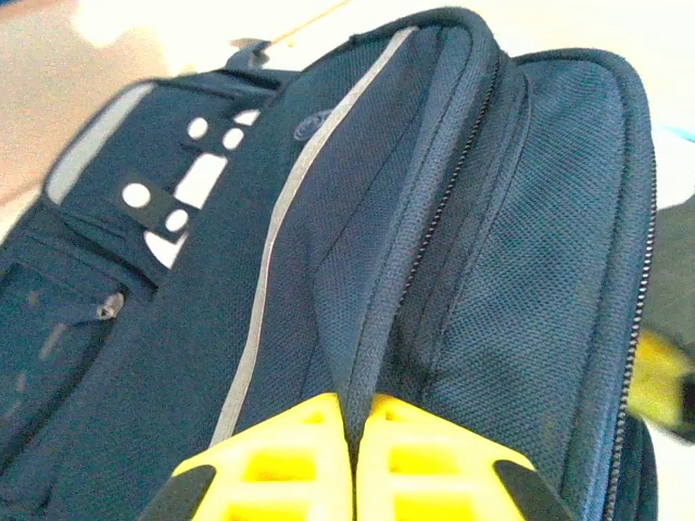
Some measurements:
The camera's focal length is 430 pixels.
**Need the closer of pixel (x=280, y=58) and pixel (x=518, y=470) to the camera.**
Pixel (x=518, y=470)

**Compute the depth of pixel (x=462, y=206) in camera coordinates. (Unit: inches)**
Roughly 4.0 inches

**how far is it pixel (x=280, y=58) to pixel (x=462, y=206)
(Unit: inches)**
Roughly 18.4 inches

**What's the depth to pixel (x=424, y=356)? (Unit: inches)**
Roughly 3.8 inches

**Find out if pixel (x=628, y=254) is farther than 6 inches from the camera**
No

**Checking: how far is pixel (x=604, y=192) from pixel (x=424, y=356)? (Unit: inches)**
Roughly 2.2 inches

